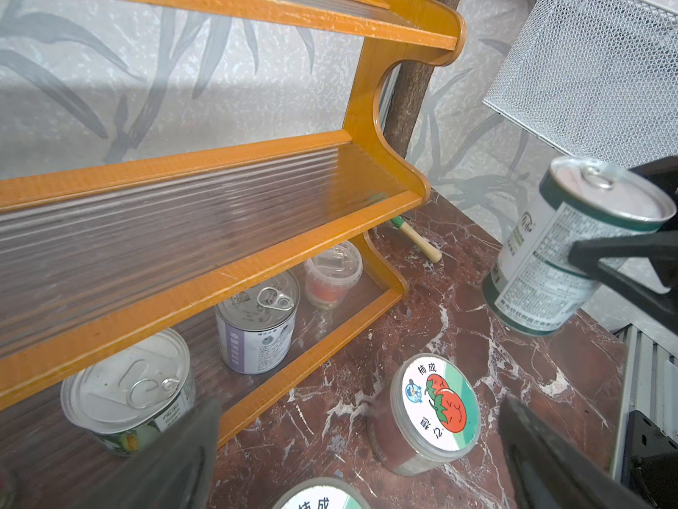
Question: how far left-right is the short tin located at (x=128, y=393) relative to the hand
Use millimetres.
Answer: 163mm to the left

Question: Along the approach vector, what's the offset from the TCP to the short tin located at (x=128, y=393) in millimetres?
Answer: approximately 77mm

